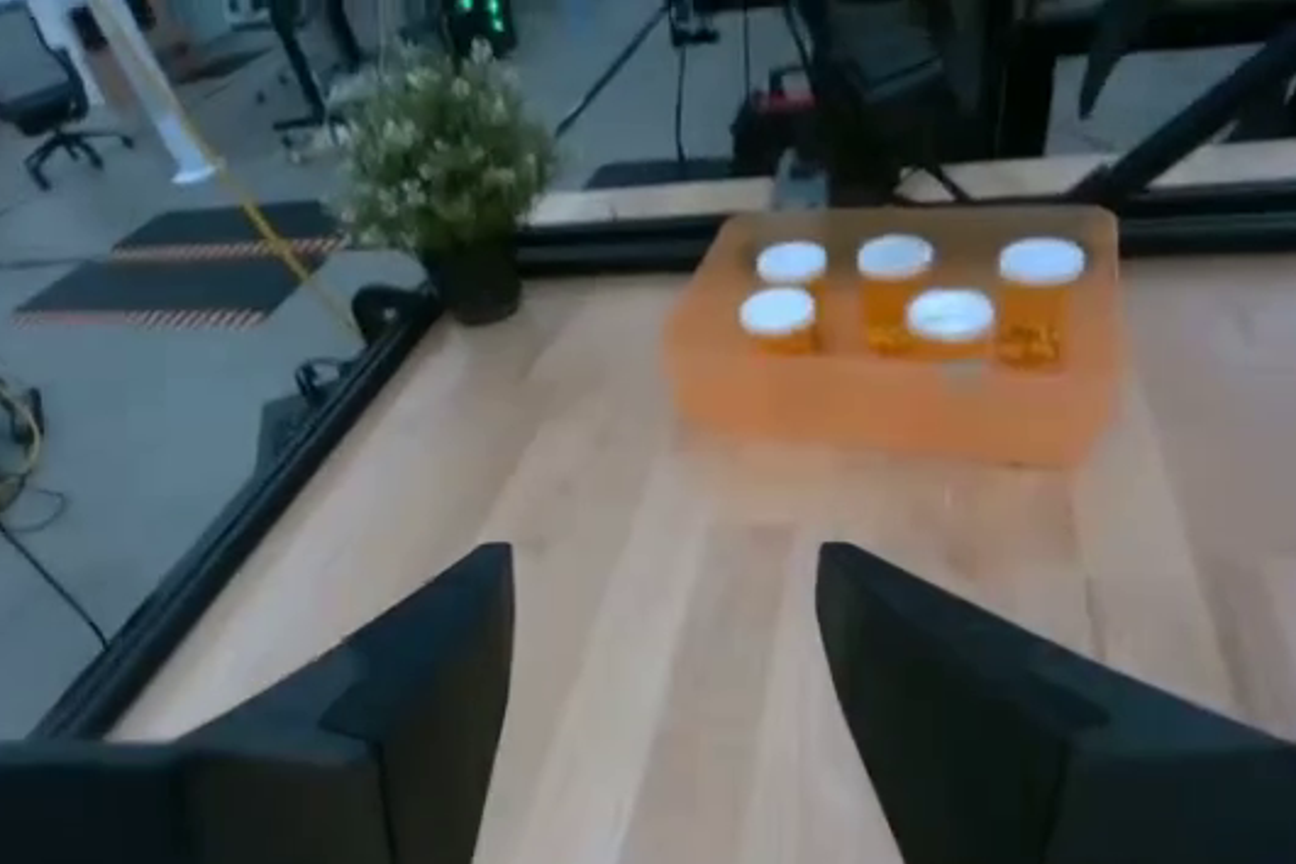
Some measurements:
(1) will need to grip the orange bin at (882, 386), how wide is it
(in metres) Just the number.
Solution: 0.248
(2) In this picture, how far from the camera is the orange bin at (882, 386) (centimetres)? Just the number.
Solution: 43.4
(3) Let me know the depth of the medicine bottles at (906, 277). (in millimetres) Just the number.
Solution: 493
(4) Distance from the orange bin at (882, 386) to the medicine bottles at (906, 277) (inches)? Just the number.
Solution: 4.0
